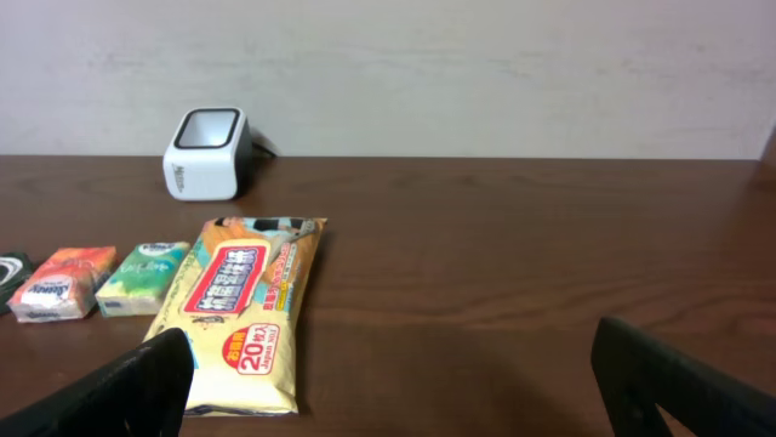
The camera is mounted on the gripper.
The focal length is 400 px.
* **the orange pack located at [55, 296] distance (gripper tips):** 340 millimetres
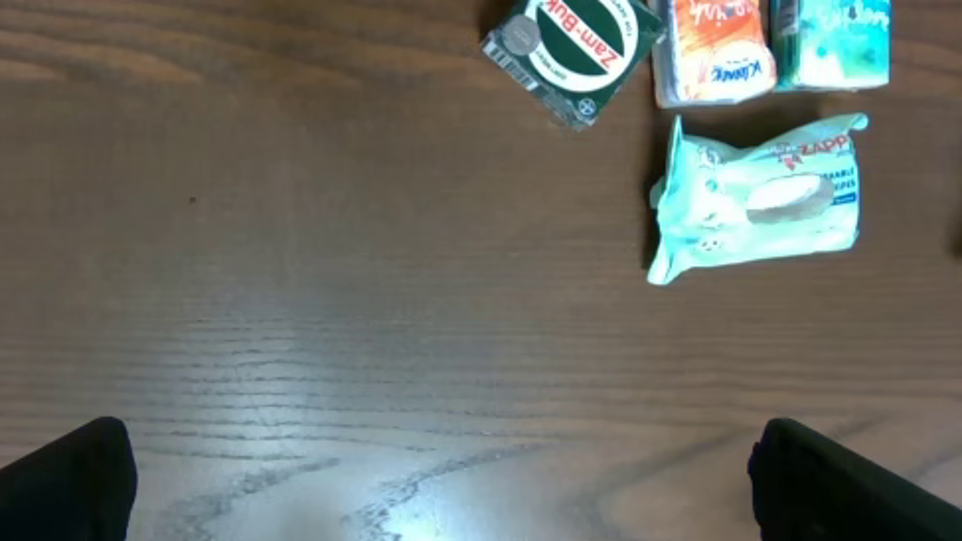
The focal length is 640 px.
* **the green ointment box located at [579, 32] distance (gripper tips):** 245 millimetres
